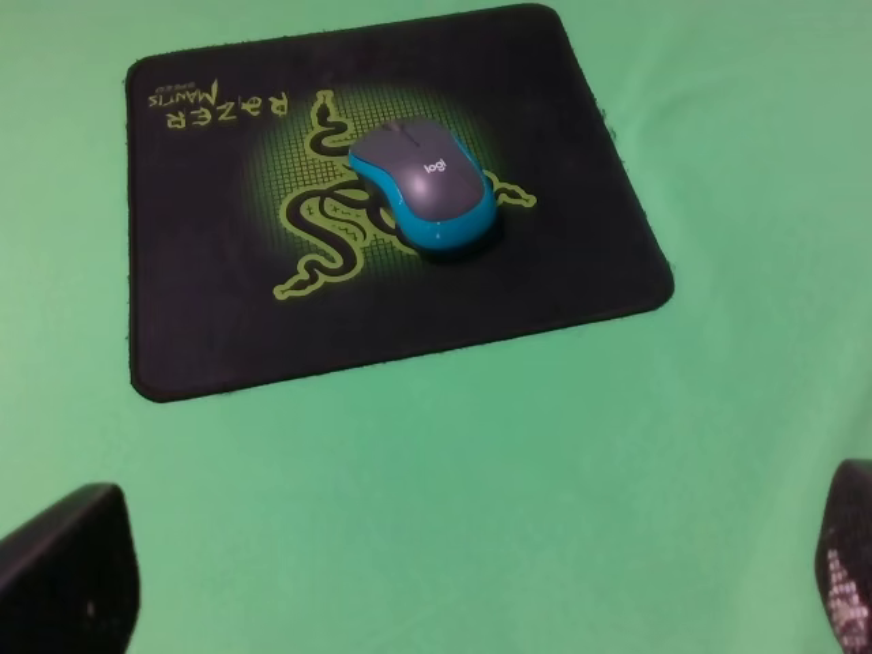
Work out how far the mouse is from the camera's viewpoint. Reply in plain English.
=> The range from the camera to the mouse is 417 millimetres.
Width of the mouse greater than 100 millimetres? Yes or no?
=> no
